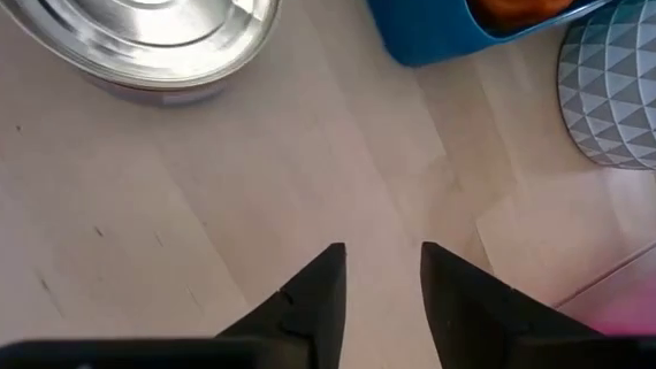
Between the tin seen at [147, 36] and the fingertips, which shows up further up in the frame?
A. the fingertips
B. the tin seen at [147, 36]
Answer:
B
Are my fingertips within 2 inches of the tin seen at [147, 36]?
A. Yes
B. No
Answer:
B
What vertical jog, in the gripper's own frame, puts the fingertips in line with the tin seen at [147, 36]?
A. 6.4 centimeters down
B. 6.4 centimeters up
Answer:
B
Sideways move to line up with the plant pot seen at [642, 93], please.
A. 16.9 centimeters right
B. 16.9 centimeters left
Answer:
A
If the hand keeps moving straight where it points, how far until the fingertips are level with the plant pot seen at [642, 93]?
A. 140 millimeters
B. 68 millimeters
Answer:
A
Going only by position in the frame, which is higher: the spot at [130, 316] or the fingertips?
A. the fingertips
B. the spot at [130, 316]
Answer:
A
